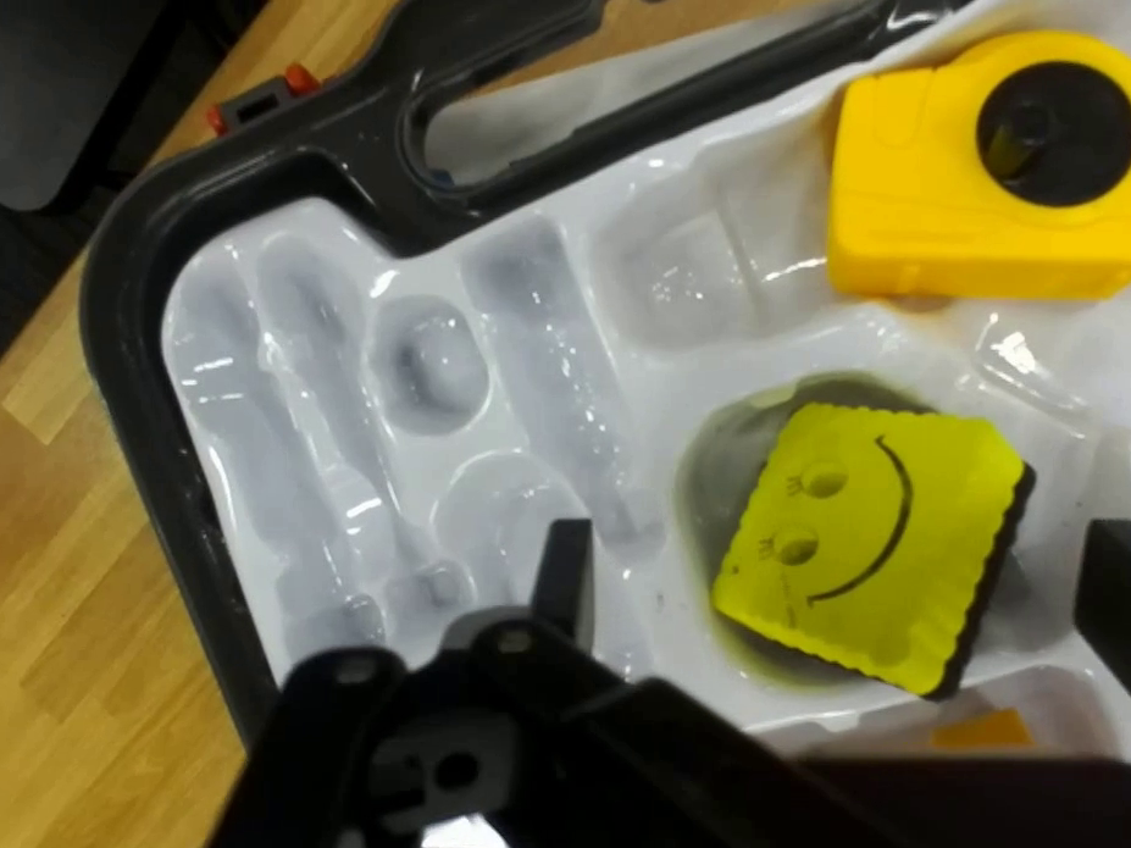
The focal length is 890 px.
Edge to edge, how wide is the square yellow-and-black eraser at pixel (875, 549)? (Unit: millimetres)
The square yellow-and-black eraser at pixel (875, 549): about 49 mm.

